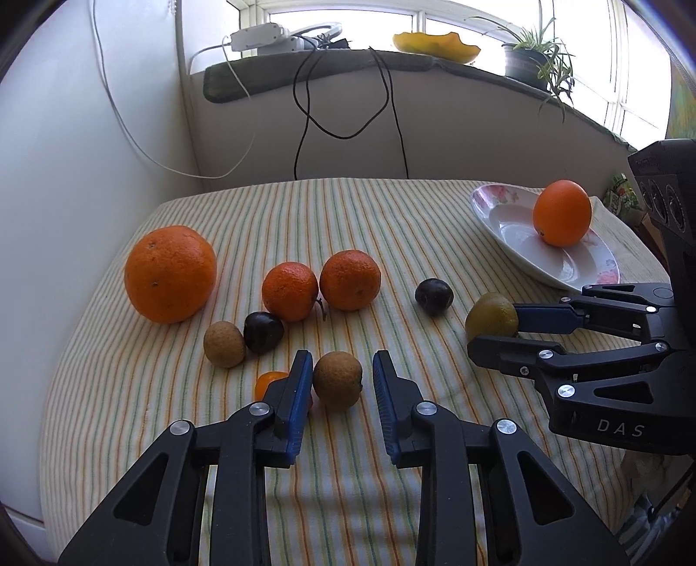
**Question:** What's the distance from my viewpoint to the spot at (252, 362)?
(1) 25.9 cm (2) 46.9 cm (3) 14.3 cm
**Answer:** 3

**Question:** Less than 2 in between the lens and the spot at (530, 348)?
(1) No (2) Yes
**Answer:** 1

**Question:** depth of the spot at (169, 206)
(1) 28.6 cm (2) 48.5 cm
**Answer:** 1

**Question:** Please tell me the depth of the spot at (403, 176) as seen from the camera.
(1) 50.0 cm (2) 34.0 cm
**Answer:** 1

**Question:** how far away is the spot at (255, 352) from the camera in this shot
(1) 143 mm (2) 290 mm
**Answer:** 1

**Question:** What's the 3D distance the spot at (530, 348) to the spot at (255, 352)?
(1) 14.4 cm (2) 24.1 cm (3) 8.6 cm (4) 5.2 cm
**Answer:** 1

